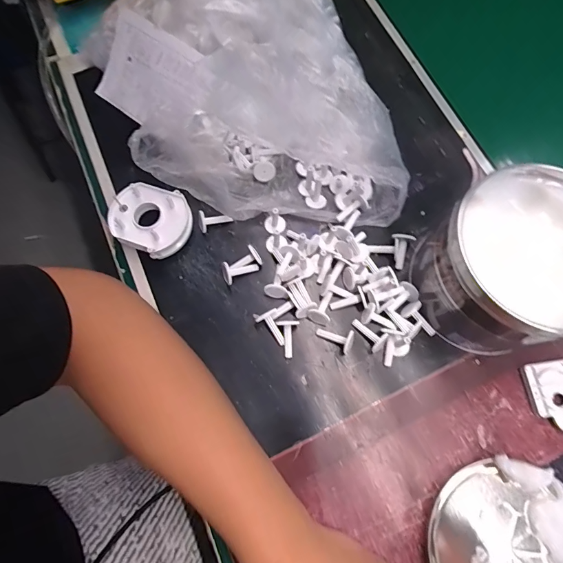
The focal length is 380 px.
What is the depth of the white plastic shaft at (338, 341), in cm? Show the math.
Endpoints: (315, 333), (354, 335)
True size ≈ 3.5 cm
Apparent size = √((354 - 315)² + (335 - 333)²) = 39 px
Depth = focal length · true size / apparent size = 380 · 3.5 / 39 = 34.1 cm
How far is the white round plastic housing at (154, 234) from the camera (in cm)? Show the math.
Endpoints: (107, 220), (193, 220)
True size ≈ 8.1 cm
Apparent size = 193 - 107 = 86 px
Depth = focal length · true size / apparent size = 380 · 8.1 / 86 = 35.8 cm
